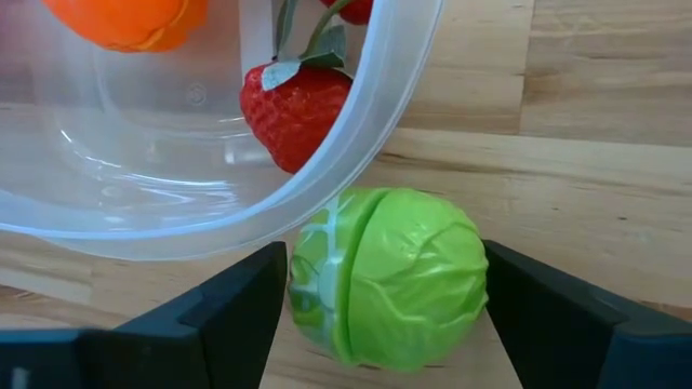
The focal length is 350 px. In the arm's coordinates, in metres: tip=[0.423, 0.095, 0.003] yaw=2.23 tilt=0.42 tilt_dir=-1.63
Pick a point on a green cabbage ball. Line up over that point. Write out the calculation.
Green cabbage ball: at (390, 275)
Where the gripper would land: (387, 256)
Offset right in the image ~ 0.007 m
Offset up in the image ~ 0.003 m
Image right, in the arm's axes = (cos(yaw), sin(yaw)) = (cos(2.23), sin(2.23)) = (-0.612, 0.790)
Image up, in the arm's axes = (-sin(yaw), cos(yaw)) = (-0.790, -0.612)
Move = offset right * image right + offset up * image up = 0.007 * (-0.612, 0.790) + 0.003 * (-0.790, -0.612) = (-0.007, 0.004) m
Target = tip + move = (0.423, 0.095) + (-0.007, 0.004) = (0.416, 0.099) m
Length of the move = sqrt((-0.007)**2 + 0.004**2) = 0.008 m
Already lined up (within 0.02 m)? 0.008 < 0.02, so yes
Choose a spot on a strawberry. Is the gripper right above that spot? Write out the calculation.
Strawberry: at (292, 113)
Where the gripper would land: (387, 256)
Offset right in the image ~ -0.026 m
Offset up in the image ~ 0.043 m
Image right, in the arm's axes = (cos(yaw), sin(yaw)) = (cos(2.23), sin(2.23)) = (-0.612, 0.790)
Image up, in the arm's axes = (-sin(yaw), cos(yaw)) = (-0.790, -0.612)
Move = offset right * image right + offset up * image up = -0.026 * (-0.612, 0.790) + 0.043 * (-0.790, -0.612) = (-0.018, -0.047) m
Target = tip + move = (0.423, 0.095) + (-0.018, -0.047) = (0.405, 0.048) m
Length of the move = sqrt((-0.018)**2 + (-0.047)**2) = 0.050 m
Lined up (within 0.02 m)? 0.050 >= 0.02, so no
